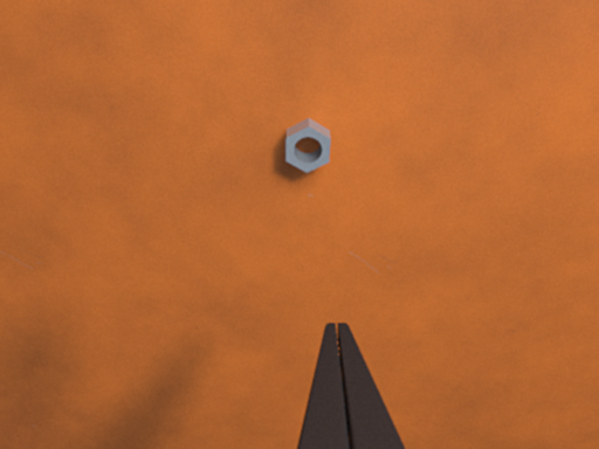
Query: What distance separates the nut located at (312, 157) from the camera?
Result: About 22.2 cm
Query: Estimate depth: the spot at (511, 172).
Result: About 23.2 cm
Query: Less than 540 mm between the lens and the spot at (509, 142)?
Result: Yes
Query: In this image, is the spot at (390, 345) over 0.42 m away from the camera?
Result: No
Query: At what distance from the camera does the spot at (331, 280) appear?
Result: About 26.8 cm
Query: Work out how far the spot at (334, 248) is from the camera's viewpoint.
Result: About 25.6 cm
